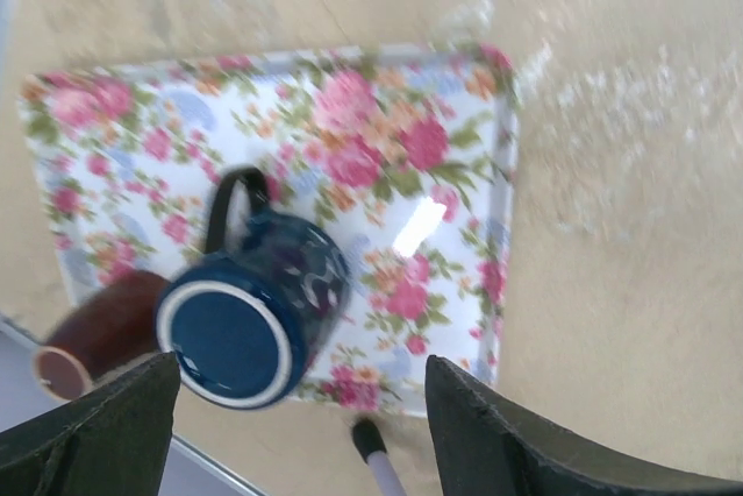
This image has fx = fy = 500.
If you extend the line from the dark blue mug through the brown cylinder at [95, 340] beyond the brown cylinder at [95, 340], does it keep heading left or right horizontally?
left
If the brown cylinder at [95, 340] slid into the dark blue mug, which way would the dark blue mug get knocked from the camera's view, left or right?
right
